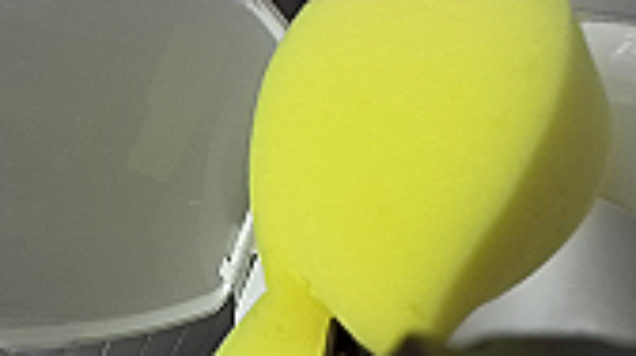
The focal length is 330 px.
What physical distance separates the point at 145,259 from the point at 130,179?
0.08 meters

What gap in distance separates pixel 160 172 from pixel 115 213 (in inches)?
2.11

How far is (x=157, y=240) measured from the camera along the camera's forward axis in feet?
1.04

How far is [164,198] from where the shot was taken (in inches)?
12.26

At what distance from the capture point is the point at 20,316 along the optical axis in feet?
0.92

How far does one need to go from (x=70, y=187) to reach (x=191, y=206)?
3.92 inches

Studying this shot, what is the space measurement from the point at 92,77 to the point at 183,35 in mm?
80

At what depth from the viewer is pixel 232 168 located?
0.33 m

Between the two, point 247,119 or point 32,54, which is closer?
point 32,54

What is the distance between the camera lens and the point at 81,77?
0.26m

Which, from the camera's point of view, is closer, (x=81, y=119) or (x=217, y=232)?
(x=81, y=119)

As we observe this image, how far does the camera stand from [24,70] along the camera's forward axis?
0.24 m

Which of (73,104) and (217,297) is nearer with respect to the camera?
(73,104)

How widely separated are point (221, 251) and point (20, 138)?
0.20 metres

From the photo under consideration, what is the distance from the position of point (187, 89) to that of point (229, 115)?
0.143ft

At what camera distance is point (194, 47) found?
29.0 centimetres

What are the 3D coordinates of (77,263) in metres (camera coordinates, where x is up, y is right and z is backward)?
(-0.073, -0.205, -0.291)

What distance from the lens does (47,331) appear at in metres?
0.29

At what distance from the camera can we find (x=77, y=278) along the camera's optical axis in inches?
11.56

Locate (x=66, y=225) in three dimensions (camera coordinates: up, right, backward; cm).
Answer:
(-3.8, -20.7, -28.0)

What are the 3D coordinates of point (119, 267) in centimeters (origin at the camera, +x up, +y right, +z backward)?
(-8.0, -17.7, -30.8)
